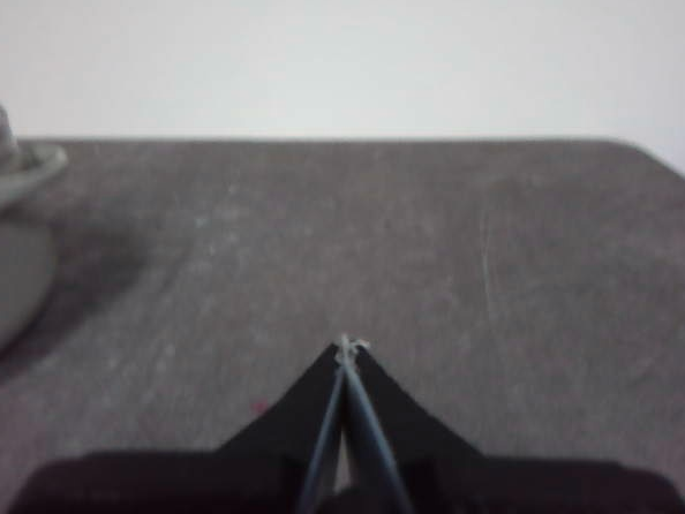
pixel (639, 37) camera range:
67.5 centimeters
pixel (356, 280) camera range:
42.5 centimeters
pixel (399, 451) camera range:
8.1 centimeters
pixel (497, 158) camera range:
68.8 centimeters
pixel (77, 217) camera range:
52.4 centimeters
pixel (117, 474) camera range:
5.5 centimeters
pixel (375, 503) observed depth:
8.9 centimeters
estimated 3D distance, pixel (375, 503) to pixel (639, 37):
77.3 centimeters
